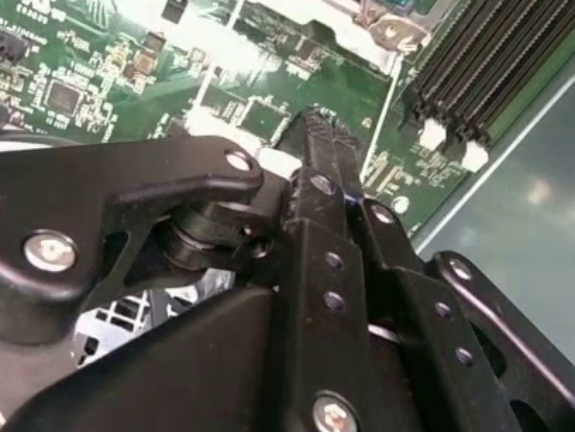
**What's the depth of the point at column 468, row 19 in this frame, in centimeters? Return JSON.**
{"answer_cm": 19}

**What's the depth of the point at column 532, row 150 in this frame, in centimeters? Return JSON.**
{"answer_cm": 21}

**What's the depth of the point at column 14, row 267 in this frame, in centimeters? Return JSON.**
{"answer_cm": 6}

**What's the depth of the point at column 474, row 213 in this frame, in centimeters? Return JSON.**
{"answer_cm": 23}

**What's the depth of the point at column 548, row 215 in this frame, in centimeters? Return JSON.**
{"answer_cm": 19}

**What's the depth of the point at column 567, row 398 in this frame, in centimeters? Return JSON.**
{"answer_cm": 10}

